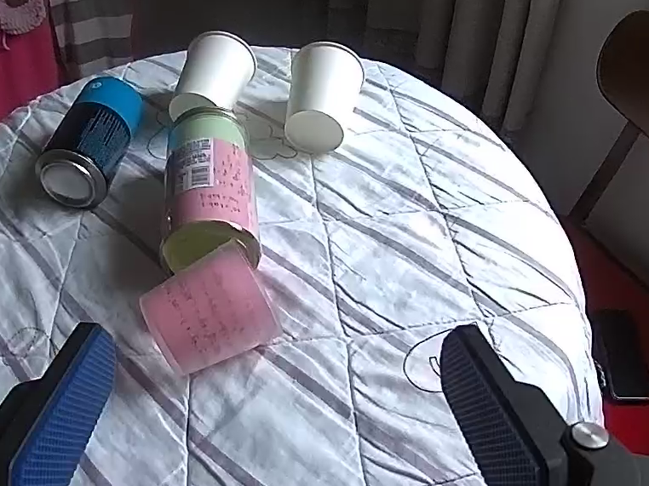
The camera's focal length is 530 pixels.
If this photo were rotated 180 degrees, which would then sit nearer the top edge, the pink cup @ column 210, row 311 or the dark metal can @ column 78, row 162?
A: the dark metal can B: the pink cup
B
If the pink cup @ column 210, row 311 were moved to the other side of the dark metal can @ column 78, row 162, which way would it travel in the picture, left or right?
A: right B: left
B
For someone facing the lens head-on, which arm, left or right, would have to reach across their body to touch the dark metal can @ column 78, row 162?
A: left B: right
A
